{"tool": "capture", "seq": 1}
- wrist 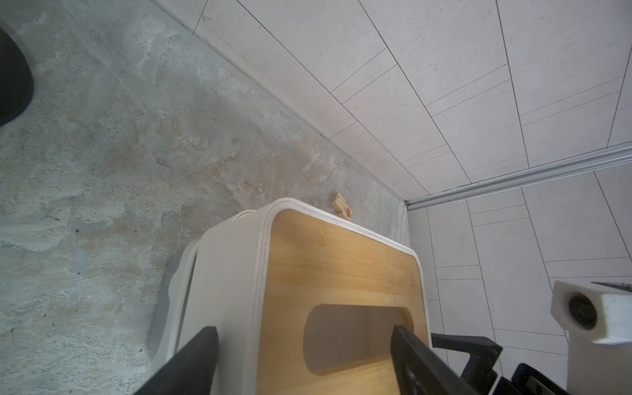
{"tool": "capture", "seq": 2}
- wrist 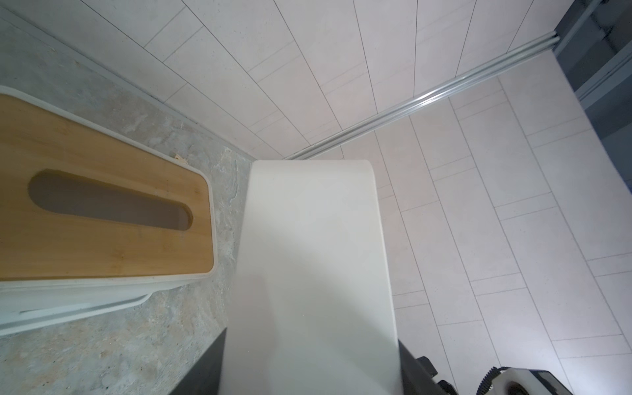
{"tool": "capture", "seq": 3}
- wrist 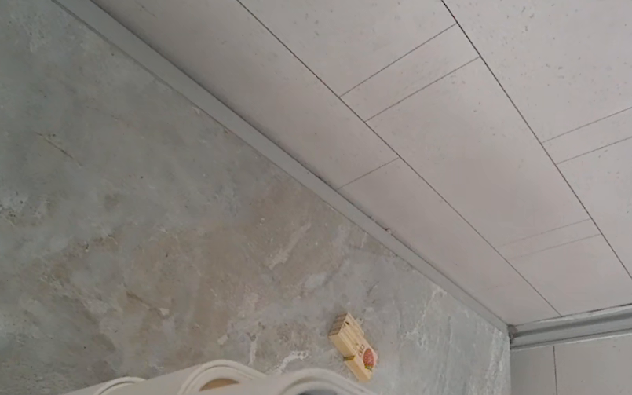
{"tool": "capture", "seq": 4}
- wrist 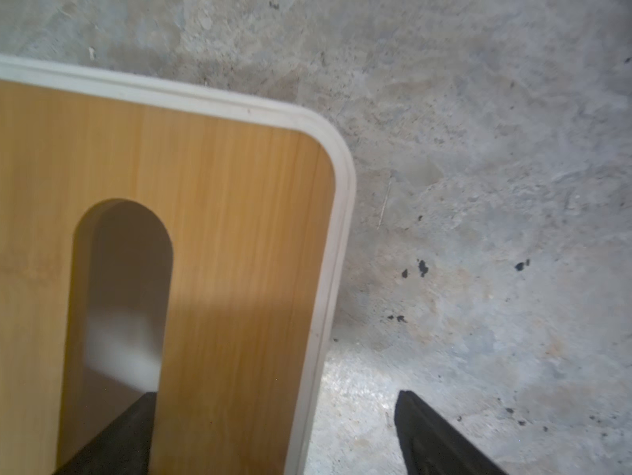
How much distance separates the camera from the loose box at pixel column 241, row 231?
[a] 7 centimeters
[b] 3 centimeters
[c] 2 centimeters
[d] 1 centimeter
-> [a]
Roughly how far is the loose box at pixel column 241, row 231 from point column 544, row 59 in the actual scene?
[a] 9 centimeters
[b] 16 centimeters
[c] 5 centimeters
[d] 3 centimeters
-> [b]
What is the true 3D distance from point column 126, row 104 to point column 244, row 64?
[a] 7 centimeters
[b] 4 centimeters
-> [a]
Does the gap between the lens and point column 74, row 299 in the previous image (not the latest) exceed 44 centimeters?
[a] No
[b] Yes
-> [a]
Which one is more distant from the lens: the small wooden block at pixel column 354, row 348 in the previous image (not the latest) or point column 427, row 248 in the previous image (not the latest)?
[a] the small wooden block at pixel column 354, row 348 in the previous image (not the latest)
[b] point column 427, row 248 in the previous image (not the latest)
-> [b]
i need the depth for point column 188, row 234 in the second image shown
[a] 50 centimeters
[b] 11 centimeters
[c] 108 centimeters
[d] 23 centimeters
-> [d]
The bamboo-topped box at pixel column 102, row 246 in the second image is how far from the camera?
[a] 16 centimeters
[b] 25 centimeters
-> [a]
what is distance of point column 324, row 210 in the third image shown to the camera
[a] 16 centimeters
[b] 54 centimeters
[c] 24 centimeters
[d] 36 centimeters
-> [b]
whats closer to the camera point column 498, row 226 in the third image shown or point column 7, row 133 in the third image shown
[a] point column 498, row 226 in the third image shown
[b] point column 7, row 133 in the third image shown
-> [b]
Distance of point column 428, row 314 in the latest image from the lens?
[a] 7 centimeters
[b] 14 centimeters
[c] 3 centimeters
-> [b]
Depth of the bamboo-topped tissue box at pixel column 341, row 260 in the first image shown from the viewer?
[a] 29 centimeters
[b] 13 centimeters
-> [b]
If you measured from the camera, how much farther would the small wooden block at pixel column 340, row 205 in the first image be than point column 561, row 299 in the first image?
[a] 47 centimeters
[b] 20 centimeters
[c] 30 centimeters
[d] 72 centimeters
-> [c]
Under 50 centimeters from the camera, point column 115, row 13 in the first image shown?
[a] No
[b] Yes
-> [b]
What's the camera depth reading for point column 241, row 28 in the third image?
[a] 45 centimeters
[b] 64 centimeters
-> [a]
